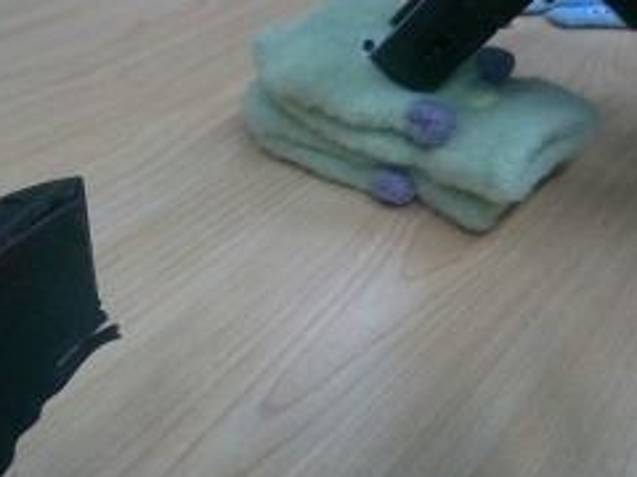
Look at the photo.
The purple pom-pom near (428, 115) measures 1.5 centimetres across.
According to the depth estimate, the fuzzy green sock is 18.4 centimetres from the camera.
